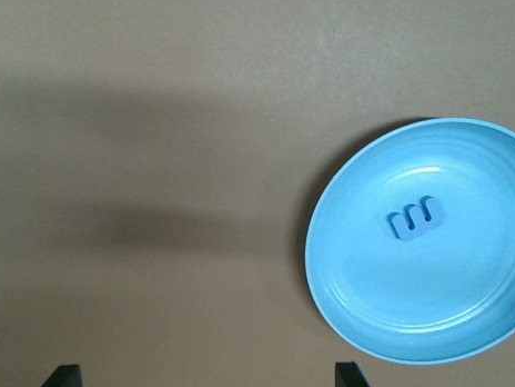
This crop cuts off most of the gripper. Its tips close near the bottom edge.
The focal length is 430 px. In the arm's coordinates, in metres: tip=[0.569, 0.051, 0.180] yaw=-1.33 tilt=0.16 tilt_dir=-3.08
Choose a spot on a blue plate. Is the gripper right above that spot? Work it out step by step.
Blue plate: pixel (503, 311)
Going straight down, the gripper lands at: (228, 224)
Gap right in the image ≈ 0.221 m
Gap up in the image ≈ -0.070 m
Image right, in the arm's axes = (cos(yaw), sin(yaw)) = (cos(-1.33), sin(-1.33)) = (0.238, -0.971)
Image up, in the arm's axes = (-sin(yaw), cos(yaw)) = (0.971, 0.238)
Move = gap right · image right + gap up · image up = 0.221 · (0.238, -0.971) + (-0.070) · (0.971, 0.238) = (-0.015, -0.231) m
Goal = tip + move = (0.569, 0.051) + (-0.015, -0.231) = (0.554, -0.180) m
Distance to move = √((-0.015)² + (-0.231)²) = 0.231 m
Lined up (within 0.02 m)? 0.231 ≥ 0.02, so no
